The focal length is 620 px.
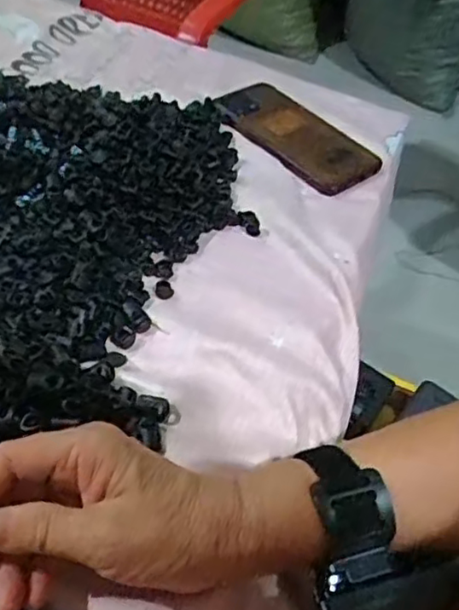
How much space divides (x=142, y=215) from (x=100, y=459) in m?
0.236

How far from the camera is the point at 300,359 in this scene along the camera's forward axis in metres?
0.421

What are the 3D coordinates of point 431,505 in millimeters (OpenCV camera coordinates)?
(103, 103, 317)

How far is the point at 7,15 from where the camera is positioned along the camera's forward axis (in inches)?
26.83

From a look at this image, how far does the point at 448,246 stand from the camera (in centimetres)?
130.1

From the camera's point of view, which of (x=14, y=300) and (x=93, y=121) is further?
(x=93, y=121)

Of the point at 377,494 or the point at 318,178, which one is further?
the point at 318,178

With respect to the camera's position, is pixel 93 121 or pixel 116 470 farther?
pixel 93 121

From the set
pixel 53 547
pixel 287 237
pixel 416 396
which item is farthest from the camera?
pixel 416 396

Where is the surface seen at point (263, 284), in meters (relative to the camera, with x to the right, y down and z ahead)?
(0.025, -0.015, 0.461)

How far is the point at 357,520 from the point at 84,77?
512mm

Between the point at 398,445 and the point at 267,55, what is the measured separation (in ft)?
5.958

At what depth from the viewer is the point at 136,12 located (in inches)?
43.33

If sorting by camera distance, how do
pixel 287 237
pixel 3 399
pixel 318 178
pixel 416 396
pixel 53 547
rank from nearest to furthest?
pixel 53 547
pixel 3 399
pixel 287 237
pixel 318 178
pixel 416 396

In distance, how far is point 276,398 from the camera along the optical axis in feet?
1.278

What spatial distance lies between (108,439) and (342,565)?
0.130 meters

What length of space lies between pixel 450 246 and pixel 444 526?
1.072 metres

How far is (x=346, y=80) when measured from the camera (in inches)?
76.20

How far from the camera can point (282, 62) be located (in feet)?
6.424

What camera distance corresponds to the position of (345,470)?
308 mm

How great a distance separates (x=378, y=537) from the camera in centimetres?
29.7

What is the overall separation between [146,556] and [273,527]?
0.198 feet

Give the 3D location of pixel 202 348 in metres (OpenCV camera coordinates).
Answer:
(-0.018, 0.029, 0.415)
